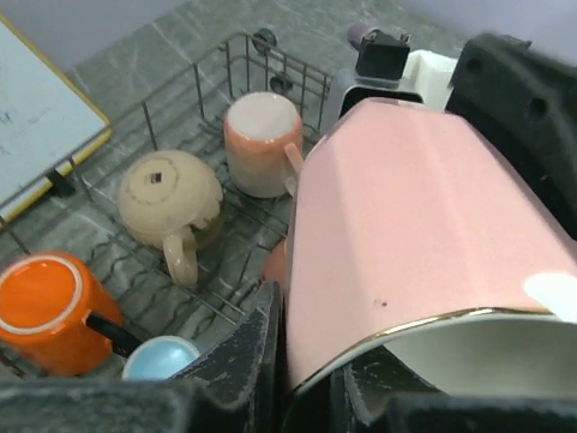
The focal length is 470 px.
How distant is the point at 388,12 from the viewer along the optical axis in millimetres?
818

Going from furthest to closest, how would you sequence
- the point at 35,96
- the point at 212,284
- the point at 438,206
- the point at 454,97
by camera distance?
the point at 35,96 → the point at 212,284 → the point at 454,97 → the point at 438,206

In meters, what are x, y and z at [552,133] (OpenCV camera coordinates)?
(0.087, -0.027, 0.151)

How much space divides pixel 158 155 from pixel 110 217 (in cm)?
12.5

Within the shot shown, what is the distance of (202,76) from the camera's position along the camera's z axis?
0.687 metres

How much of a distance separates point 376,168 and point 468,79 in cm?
9.3

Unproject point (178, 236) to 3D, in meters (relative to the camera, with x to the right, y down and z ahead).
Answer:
(-0.103, 0.020, 0.447)

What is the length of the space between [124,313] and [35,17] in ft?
1.329

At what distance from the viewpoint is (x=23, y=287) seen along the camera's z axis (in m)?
0.388

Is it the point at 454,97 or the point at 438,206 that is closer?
the point at 438,206

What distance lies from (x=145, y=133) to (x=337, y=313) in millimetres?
573

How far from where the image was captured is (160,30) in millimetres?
749

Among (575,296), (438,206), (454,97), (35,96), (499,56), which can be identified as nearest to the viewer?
(575,296)

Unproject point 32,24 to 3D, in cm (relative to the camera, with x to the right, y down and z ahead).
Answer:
(-32.3, -24.2, 61.6)

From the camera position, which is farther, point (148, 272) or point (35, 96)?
point (35, 96)

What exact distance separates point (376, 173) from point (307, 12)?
760 mm

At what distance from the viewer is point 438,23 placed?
2.789 ft

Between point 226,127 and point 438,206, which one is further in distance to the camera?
point 226,127

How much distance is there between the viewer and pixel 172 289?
0.493 metres

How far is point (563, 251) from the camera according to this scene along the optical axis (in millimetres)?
93

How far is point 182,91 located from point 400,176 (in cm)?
60.1

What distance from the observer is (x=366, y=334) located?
0.086 metres

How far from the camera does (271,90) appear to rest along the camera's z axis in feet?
2.228
